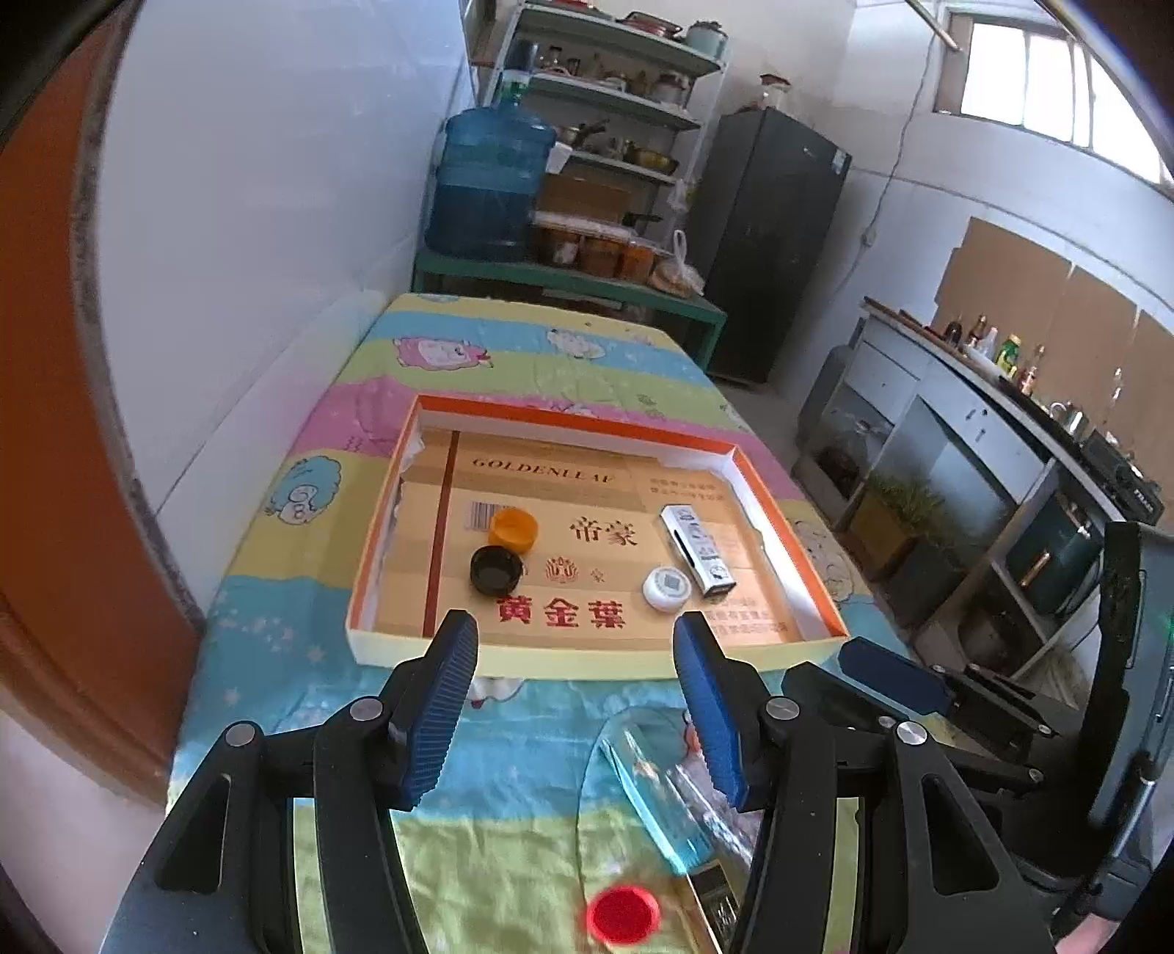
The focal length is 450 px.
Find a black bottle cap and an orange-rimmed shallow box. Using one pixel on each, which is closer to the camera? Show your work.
Black bottle cap: pixel (495, 571), depth ≈ 26.5 cm
Orange-rimmed shallow box: pixel (593, 481), depth ≈ 36.8 cm
Comparison: 26.5 < 36.8
Closer: black bottle cap
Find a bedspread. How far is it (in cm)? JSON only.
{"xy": [527, 823], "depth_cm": 16.5}
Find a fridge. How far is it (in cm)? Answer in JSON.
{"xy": [772, 180], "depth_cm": 157.3}
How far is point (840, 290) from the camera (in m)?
1.893
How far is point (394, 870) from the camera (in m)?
0.043
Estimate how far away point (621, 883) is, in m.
0.149
